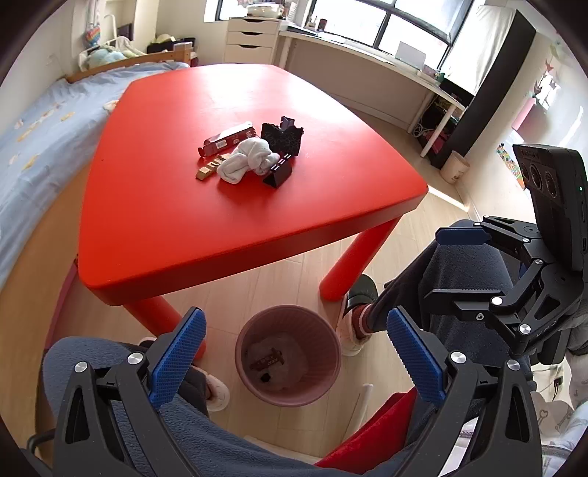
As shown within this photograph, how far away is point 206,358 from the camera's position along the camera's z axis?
530mm

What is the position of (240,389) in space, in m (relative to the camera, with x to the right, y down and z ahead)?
(-0.149, 0.375, 0.506)

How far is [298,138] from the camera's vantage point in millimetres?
274

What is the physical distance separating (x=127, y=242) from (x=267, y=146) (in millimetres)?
172

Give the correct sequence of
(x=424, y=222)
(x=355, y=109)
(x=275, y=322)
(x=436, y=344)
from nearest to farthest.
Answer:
(x=436, y=344)
(x=275, y=322)
(x=424, y=222)
(x=355, y=109)

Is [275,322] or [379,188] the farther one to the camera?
[275,322]

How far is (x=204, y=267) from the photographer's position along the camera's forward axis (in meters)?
0.192

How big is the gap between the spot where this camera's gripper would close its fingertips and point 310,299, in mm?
586

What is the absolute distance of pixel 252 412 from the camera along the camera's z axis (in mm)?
476

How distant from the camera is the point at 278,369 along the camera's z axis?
21.26 inches

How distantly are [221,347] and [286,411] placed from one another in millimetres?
255

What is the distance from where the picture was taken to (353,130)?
392 millimetres

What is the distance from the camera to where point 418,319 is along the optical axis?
13.11 inches

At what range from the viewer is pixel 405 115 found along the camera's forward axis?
5.659 feet

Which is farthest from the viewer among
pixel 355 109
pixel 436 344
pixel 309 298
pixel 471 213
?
pixel 355 109

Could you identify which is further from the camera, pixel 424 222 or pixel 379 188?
pixel 424 222

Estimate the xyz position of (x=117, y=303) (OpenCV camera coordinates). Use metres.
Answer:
(-0.180, 0.055, 0.169)

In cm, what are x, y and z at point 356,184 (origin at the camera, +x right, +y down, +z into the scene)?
(7.9, -8.7, 28.7)

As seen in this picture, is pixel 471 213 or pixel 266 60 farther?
pixel 471 213

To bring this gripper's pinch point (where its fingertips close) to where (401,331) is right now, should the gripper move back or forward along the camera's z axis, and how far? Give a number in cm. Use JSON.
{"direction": "back", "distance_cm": 3.8}

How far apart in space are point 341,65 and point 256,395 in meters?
2.218

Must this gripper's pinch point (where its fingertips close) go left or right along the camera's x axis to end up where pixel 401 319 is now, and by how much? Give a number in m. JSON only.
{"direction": "right", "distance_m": 0.049}

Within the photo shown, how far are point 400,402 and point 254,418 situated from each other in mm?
410

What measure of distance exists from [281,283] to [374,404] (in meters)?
0.493

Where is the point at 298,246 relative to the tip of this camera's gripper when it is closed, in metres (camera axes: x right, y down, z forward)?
(0.002, -0.037, 0.111)

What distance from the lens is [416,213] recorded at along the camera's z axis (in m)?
1.101

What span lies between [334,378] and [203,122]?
521 millimetres
